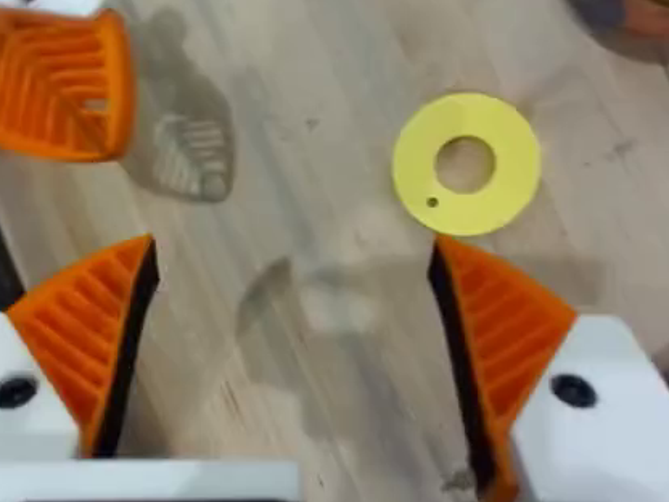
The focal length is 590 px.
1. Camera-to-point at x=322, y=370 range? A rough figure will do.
400 mm
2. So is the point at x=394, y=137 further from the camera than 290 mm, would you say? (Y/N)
Y
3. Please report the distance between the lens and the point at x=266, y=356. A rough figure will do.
403 mm
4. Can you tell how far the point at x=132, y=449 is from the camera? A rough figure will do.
414 mm
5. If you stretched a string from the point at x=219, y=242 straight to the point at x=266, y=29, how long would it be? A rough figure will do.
149 mm
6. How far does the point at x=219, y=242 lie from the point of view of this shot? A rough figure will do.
403 mm
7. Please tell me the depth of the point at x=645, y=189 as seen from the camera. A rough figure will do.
381 mm
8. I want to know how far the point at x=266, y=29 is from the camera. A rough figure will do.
396 mm
